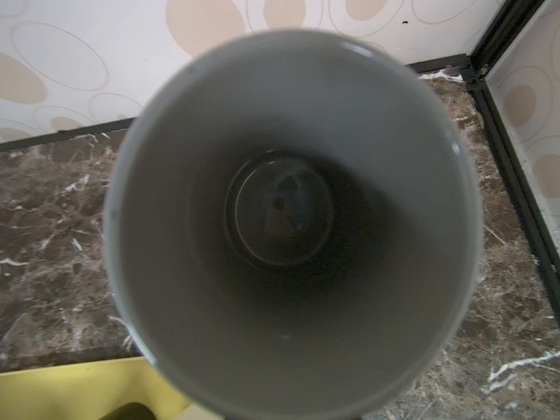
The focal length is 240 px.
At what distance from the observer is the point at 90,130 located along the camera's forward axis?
0.460 metres

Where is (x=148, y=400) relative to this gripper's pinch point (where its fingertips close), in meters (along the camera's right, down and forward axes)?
(-0.167, 0.171, 0.208)

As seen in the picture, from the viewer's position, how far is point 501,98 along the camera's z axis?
1.197ft

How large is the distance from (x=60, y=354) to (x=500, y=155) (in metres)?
0.671

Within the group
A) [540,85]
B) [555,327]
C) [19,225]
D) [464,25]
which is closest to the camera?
[555,327]

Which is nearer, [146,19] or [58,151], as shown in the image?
[146,19]

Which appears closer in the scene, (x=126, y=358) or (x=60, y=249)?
(x=126, y=358)

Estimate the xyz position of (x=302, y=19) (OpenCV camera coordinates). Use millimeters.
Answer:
(33, -250, 326)

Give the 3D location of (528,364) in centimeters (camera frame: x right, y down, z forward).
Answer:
(27.1, 15.8, 24.1)

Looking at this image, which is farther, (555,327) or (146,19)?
(146,19)

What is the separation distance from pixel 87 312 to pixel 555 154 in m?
0.679

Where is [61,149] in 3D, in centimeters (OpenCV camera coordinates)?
(-39.6, -10.3, 45.1)

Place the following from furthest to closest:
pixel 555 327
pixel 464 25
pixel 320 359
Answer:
1. pixel 464 25
2. pixel 555 327
3. pixel 320 359

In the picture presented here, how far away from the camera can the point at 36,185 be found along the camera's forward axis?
437 mm

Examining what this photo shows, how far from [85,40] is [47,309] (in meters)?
0.366

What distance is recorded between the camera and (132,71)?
0.390m

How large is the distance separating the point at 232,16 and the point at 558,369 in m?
0.551

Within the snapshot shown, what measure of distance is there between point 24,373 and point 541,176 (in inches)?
30.02

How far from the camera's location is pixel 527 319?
0.251 metres

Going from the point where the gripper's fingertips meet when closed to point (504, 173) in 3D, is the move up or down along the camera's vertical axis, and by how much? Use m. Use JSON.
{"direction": "up", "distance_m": 0.097}

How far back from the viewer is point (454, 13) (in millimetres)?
321

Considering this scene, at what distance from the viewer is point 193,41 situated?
0.349 metres

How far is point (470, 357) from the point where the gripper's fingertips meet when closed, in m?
0.283

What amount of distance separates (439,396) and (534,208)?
0.277 metres

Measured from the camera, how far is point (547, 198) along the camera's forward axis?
31.0cm

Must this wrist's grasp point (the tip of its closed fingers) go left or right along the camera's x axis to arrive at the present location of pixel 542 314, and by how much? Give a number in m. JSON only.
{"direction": "right", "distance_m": 0.293}

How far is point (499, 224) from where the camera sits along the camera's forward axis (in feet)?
0.920
